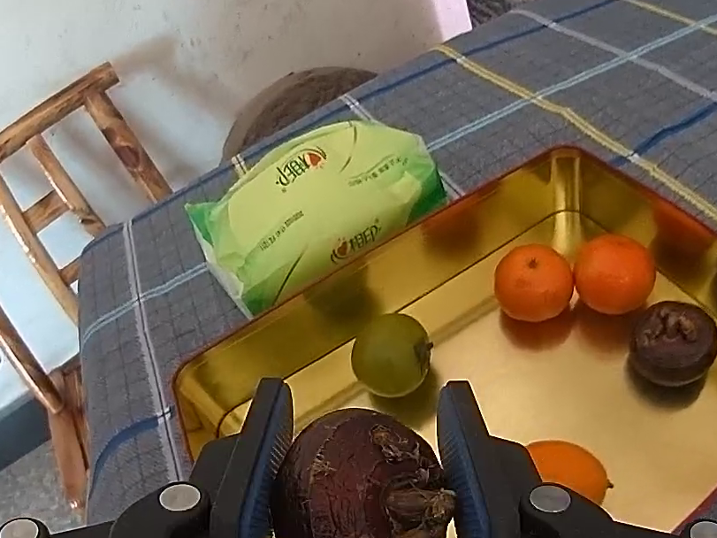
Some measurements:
- For the dark purple mangosteen at x=360, y=525 and the green fruit at x=391, y=357 to be equally far from the camera by moving only the dark purple mangosteen at x=360, y=525, should the dark purple mangosteen at x=360, y=525 go toward the camera or away from the camera?
A: toward the camera
B: away from the camera
- B
- Which vertical edge of the picture, right or left, is nearest to the gold-lined red tin at x=537, y=388?
A: left
B: right
- B
- If the photo were rotated 360 degrees, which side would the gold-lined red tin at x=537, y=388 end up on, left or right?
A: left
B: right
- B
